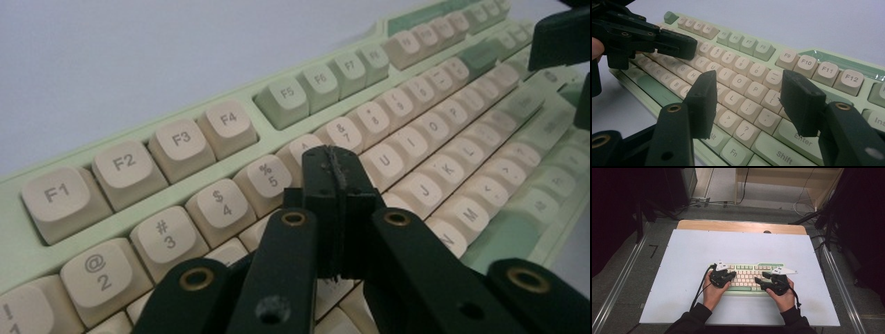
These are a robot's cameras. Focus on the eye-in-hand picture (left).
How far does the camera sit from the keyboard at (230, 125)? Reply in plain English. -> Seen from the camera, the keyboard at (230, 125) lies at a depth of 111 millimetres.
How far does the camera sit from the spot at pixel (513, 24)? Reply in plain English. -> Seen from the camera, the spot at pixel (513, 24) lies at a depth of 223 millimetres.
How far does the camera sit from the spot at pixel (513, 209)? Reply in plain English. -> Seen from the camera, the spot at pixel (513, 209) lies at a depth of 132 millimetres.
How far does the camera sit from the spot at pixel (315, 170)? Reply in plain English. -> Seen from the camera, the spot at pixel (315, 170) lies at a depth of 87 millimetres.
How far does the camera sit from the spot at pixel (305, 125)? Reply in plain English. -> Seen from the camera, the spot at pixel (305, 125) lies at a depth of 129 millimetres.
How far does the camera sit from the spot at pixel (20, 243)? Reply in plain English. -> Seen from the camera, the spot at pixel (20, 243) lies at a depth of 85 millimetres.
